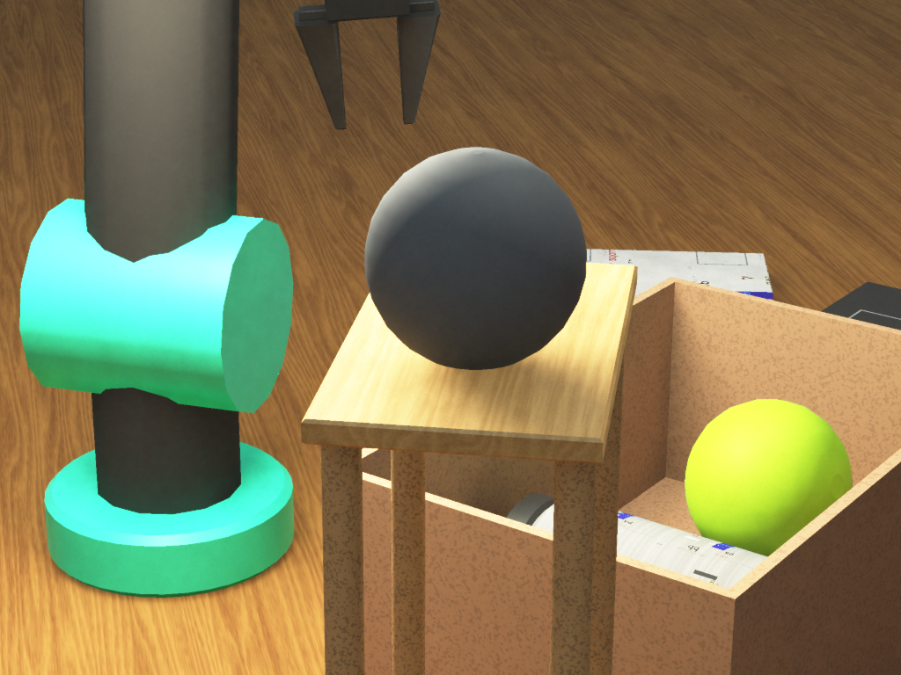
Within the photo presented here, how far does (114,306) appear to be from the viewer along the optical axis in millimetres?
1015

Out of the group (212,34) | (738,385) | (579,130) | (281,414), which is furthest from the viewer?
(579,130)

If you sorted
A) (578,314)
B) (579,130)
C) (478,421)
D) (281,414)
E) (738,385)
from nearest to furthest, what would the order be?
(478,421), (578,314), (738,385), (281,414), (579,130)

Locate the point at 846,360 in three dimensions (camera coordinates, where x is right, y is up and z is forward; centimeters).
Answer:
(20.5, -1.2, 109.0)

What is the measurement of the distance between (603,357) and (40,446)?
0.64m

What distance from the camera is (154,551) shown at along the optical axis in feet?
3.42

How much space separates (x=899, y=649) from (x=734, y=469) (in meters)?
0.12

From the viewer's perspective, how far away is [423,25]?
132.1 centimetres

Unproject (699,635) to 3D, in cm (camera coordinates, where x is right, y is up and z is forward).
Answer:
(9.8, -11.7, 82.6)

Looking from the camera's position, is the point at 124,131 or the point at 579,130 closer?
the point at 124,131

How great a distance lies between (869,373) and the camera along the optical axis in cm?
108.4

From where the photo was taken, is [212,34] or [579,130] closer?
[212,34]

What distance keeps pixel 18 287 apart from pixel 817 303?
55.4 centimetres

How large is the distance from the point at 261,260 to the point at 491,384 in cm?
43.2

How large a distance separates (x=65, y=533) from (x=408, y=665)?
0.34 meters

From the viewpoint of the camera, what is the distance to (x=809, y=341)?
109.9cm

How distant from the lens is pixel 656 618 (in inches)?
32.89

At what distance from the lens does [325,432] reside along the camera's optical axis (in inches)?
23.73

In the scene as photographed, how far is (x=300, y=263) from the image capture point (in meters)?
1.51

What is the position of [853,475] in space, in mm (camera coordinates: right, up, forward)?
(213, -73, 1108)

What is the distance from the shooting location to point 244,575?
106.4 centimetres

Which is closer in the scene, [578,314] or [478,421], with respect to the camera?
[478,421]

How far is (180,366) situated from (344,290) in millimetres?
454
